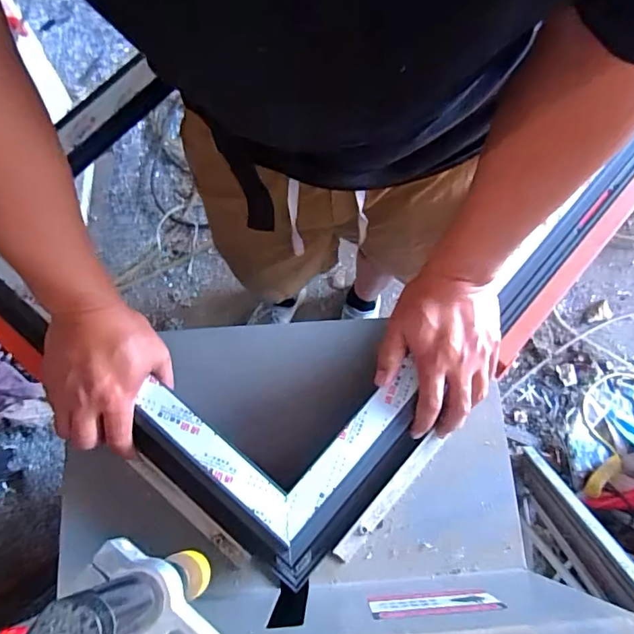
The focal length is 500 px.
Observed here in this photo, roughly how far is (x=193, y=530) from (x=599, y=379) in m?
1.22

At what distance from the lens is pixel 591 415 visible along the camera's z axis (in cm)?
130.4

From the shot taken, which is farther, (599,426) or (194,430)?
(599,426)

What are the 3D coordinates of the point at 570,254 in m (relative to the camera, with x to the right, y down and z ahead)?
(0.314, -0.076, 0.620)

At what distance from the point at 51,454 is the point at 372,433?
1140mm

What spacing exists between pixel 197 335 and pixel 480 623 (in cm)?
43.9

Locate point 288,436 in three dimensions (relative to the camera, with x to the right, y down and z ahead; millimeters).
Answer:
(-35, 146, 594)

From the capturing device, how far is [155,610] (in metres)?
0.30

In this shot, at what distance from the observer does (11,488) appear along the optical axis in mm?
1282

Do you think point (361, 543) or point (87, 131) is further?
point (87, 131)

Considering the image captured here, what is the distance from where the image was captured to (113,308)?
491mm

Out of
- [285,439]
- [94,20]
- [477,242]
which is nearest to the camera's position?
[477,242]

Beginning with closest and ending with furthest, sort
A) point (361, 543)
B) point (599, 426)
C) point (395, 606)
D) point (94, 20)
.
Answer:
point (395, 606) < point (361, 543) < point (599, 426) < point (94, 20)

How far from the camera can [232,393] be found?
0.60m

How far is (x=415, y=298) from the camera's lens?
50.4cm

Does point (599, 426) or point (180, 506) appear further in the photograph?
point (599, 426)

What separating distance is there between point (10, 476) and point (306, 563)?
43.52 inches

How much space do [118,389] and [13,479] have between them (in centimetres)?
105.4

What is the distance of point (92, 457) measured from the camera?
54.3 cm

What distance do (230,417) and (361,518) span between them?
0.19 m

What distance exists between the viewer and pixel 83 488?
0.54 meters

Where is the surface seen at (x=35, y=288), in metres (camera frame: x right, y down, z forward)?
(-0.250, -0.023, 0.457)

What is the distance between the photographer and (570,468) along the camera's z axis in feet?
4.08
